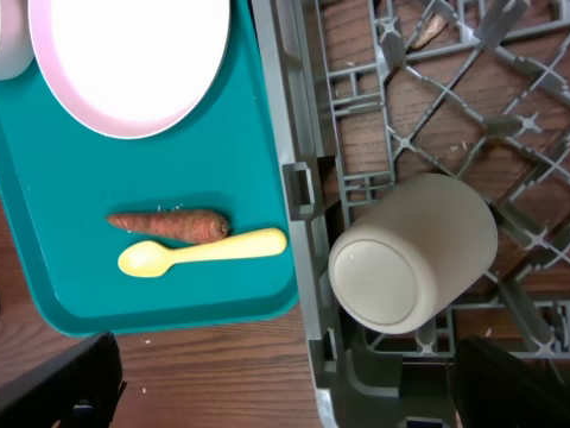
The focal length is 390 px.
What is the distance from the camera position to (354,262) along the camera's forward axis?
0.185 meters

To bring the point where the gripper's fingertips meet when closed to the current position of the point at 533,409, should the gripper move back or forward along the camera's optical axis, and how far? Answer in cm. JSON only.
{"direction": "back", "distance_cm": 3.0}

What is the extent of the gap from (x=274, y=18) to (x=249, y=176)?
5.55 inches

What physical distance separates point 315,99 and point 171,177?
16.0 cm

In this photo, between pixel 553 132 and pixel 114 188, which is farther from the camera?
pixel 114 188

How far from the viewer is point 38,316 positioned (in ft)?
1.397

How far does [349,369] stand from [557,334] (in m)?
0.135

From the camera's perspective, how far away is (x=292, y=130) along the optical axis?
0.193m

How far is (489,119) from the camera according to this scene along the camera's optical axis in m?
0.230

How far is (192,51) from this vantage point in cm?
29.8

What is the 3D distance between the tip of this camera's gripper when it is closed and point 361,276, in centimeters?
9.6

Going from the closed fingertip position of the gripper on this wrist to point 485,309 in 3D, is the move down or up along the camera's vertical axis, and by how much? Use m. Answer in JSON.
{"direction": "down", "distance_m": 0.032}

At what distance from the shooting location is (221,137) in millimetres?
310

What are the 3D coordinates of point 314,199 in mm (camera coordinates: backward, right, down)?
(-217, 16, -8)

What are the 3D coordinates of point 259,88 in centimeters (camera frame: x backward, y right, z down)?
(-29.1, -1.9, -9.5)

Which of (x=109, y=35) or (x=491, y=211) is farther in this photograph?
(x=109, y=35)

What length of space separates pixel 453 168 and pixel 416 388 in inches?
5.78

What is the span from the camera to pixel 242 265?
32.7 centimetres

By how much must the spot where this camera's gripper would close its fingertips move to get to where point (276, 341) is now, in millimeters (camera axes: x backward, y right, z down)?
(-241, -8, 77)

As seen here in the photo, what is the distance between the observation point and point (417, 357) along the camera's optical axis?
276mm

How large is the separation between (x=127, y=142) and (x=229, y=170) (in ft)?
0.333

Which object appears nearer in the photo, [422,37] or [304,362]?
[422,37]

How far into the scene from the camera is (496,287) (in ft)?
0.841

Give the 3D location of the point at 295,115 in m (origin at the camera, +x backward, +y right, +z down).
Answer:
(-0.203, 0.005, -0.052)

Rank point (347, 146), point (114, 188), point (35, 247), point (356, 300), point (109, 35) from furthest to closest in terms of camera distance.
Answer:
1. point (35, 247)
2. point (114, 188)
3. point (109, 35)
4. point (347, 146)
5. point (356, 300)

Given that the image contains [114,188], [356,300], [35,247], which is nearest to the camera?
[356,300]

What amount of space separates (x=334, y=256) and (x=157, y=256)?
0.198 meters
